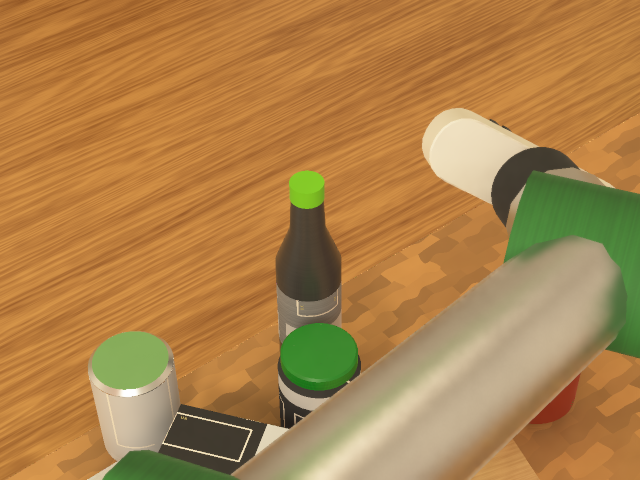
(1) Give the depth of the spot at pixel 410,270 relative to the camera.
Solution: About 48.3 inches.
(2) Measure the spot at pixel 22,429 to the bottle at 307,261, straight line.
Solution: About 38.8 inches.
(3) Work out how far the bottle at 307,261 is from the camera's viewpoint.
Solution: About 39.9 inches.
(4) If you measured from the camera, how much farther would the spot at pixel 465,93 be than the can at 134,391?
Solution: About 58.9 inches.
(5) Distance of the spot at pixel 316,301 from the lens?
Solution: About 40.9 inches.
(6) Guess how far the spot at pixel 558,425 is from the lens.
Solution: About 42.5 inches.
